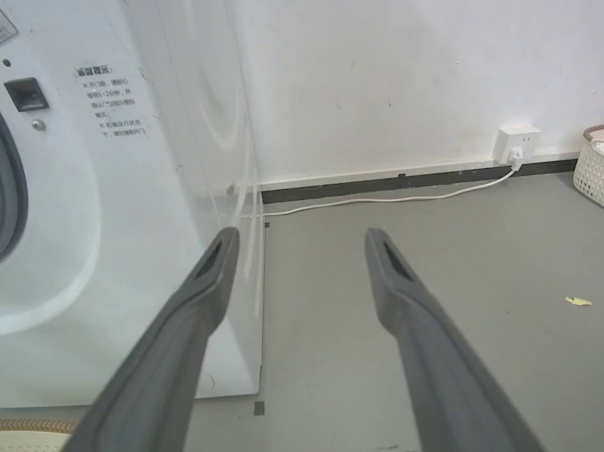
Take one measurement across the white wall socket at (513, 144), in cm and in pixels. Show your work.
True size: about 11.1 cm
Edges: (495, 144), (538, 144)
Apparent size = 538 - 495 = 43 px
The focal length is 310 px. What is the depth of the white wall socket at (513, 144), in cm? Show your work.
Distance from the camera = focal length * true size / apparent size = 310 * 11.1 / 43 = 80.0 cm
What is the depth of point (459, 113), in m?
0.782
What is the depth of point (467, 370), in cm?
6.3
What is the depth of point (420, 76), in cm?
72.3
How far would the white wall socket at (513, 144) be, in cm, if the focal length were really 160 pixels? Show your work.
Distance from the camera = focal length * true size / apparent size = 160 * 11.1 / 43 = 41.3 cm
